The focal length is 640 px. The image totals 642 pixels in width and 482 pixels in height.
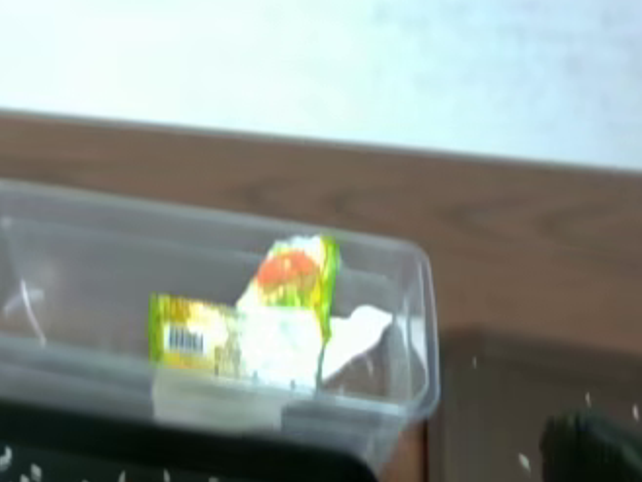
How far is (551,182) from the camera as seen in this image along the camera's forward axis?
2.258 ft

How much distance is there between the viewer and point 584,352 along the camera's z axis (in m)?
0.516

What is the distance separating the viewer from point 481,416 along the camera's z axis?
457mm

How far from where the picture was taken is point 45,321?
1.502 feet

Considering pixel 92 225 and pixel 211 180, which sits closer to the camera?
pixel 92 225

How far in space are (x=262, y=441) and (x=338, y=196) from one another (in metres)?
0.303

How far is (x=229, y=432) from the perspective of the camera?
1.217ft

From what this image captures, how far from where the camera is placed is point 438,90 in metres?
0.644

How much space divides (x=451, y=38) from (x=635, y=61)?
0.176 meters

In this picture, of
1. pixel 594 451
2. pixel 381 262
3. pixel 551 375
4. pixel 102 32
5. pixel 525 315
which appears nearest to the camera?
pixel 594 451

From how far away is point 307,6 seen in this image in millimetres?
581

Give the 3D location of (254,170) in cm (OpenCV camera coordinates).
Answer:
(-6.8, -7.1, 63.5)

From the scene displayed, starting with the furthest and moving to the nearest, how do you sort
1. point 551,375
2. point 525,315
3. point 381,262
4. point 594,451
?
point 525,315 > point 551,375 > point 381,262 > point 594,451

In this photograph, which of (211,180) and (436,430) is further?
(211,180)

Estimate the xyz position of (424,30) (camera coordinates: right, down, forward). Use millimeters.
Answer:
(95, -197, 601)

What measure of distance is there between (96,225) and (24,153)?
0.760 ft

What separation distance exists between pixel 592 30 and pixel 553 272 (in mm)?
226

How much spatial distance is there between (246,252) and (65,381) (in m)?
0.150

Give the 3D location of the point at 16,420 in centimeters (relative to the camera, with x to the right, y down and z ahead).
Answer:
(-18.5, 10.9, 37.0)

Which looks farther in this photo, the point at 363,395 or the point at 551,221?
the point at 551,221

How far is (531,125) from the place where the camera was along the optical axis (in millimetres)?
676

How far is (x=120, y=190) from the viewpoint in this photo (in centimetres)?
58.7

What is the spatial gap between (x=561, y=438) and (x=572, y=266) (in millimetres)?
533
